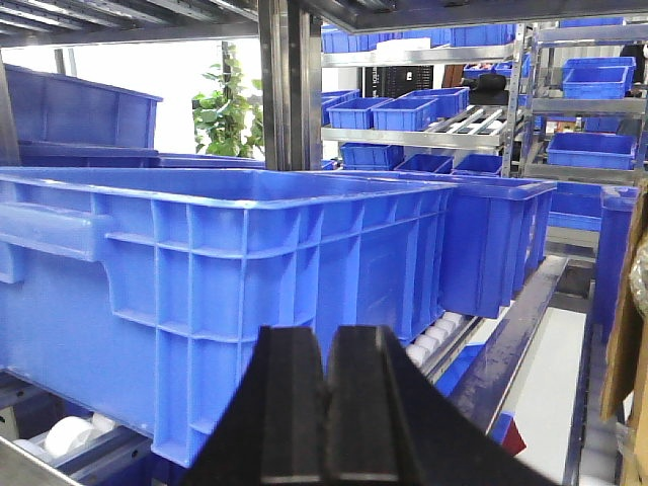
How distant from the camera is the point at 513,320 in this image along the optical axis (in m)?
0.558

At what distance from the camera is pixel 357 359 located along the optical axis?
0.099m

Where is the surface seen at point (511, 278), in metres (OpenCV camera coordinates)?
(0.245, 0.072, 0.647)

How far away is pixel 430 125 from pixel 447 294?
6.971 feet

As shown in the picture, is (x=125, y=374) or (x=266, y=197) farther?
(x=266, y=197)

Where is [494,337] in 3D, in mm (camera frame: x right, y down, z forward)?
(174, 116, 505)

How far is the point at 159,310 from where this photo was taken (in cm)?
29.5

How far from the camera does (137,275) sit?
30.9 cm

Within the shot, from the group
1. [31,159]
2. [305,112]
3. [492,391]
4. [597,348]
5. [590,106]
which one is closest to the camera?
[492,391]

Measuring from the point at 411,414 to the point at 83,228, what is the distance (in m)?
0.275

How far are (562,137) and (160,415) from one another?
7.935ft

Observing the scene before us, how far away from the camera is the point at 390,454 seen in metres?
0.074

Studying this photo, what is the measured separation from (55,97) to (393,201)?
995mm

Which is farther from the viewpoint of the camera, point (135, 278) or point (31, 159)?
point (31, 159)

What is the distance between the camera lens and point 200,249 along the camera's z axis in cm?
27.6

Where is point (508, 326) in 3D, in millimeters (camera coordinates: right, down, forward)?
(201, 112, 539)

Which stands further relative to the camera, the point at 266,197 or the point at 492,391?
the point at 266,197

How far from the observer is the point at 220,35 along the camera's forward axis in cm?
112.1

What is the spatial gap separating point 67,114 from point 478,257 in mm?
988

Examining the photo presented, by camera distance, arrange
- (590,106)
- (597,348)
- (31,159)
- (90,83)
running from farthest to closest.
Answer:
(590,106), (90,83), (31,159), (597,348)

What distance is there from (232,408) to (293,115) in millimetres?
911

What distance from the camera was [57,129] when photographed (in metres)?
1.151

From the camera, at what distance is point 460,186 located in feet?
1.978
